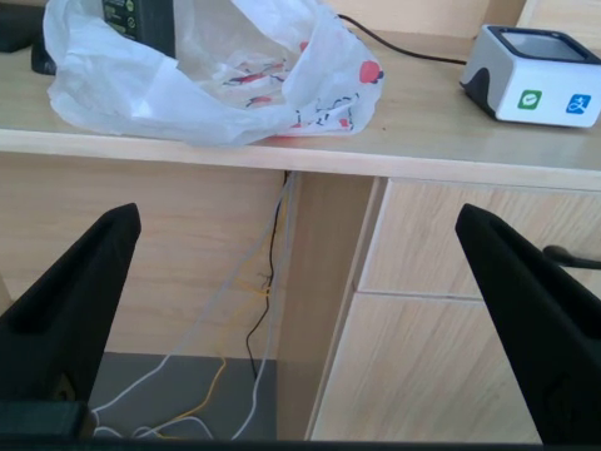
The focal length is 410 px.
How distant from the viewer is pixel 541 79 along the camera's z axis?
40.1 cm

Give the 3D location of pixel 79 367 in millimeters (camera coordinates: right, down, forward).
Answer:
(-47, 30, 82)

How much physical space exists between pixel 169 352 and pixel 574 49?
1.064m

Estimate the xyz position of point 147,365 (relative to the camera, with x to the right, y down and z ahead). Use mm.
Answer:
(-419, 378, 1050)

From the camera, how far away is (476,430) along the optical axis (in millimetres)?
579

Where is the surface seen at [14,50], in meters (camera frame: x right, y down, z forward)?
(-0.325, -0.198, 0.432)

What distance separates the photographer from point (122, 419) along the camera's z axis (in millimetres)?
953

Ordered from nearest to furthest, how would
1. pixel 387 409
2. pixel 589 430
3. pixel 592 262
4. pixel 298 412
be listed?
pixel 589 430 → pixel 592 262 → pixel 387 409 → pixel 298 412

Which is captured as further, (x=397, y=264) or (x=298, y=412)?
(x=298, y=412)

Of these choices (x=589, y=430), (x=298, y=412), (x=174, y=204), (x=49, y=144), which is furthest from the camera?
(x=174, y=204)

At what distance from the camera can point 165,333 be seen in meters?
1.047

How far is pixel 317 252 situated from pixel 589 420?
0.507 metres

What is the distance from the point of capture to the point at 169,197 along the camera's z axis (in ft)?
2.633

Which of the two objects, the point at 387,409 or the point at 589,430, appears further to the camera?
the point at 387,409

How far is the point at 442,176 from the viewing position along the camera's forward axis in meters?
0.340

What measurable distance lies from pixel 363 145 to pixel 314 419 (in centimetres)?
39.9

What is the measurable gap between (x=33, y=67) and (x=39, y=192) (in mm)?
487

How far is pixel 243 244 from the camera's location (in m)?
0.879

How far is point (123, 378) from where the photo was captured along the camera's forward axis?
1.017 metres

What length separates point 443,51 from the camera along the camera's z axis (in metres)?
0.610

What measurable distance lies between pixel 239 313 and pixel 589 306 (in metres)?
0.959

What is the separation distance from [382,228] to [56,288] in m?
0.313

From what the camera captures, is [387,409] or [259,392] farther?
[259,392]
